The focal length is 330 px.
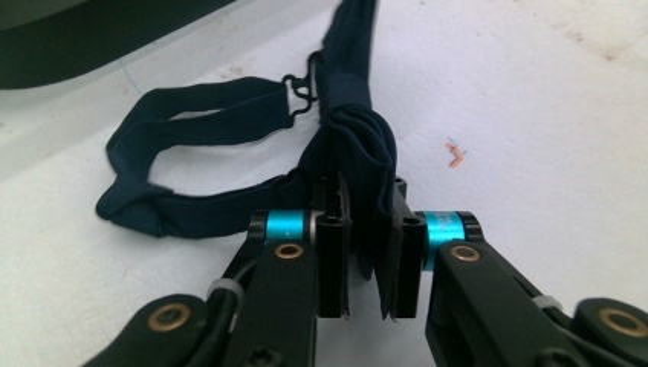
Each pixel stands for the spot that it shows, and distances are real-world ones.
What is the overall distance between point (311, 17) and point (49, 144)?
0.450ft

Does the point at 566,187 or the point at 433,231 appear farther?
the point at 566,187

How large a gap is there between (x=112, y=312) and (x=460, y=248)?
11.4 cm

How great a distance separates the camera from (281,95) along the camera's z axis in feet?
0.43

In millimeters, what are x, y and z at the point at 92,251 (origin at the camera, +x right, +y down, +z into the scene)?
(-86, 26, 123)

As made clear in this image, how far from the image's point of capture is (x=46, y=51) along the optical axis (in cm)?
15.0

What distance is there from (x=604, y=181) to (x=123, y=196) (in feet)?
0.56

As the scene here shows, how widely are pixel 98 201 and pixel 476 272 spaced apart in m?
0.13

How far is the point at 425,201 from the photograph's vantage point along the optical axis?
0.407ft

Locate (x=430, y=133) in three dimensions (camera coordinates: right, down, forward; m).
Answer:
(0.044, -0.020, 0.136)

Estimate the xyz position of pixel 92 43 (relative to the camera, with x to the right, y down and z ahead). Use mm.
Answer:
(-109, -66, 155)

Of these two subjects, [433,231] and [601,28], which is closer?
[433,231]

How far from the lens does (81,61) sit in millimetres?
159

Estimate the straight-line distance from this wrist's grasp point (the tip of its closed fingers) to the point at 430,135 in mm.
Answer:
49

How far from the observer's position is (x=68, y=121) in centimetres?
15.2

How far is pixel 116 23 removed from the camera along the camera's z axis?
0.508 ft

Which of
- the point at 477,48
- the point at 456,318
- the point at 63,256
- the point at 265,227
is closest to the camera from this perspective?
the point at 456,318

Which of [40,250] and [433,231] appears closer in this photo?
[433,231]

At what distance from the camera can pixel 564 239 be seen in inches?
4.52

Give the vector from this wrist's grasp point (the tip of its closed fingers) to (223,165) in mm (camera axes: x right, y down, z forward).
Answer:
(-49, -13, 17)

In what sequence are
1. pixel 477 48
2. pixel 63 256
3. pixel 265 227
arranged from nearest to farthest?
pixel 265 227 → pixel 63 256 → pixel 477 48

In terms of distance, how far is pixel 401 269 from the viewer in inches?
3.05

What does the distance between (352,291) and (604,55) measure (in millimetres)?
159

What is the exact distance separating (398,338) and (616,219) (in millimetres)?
89

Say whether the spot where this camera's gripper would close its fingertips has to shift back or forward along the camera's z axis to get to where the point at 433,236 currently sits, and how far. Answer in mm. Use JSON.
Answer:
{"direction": "back", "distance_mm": 34}

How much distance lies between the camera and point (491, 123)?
0.14m

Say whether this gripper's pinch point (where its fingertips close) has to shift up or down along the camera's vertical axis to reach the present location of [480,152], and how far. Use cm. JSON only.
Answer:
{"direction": "up", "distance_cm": 1.9}
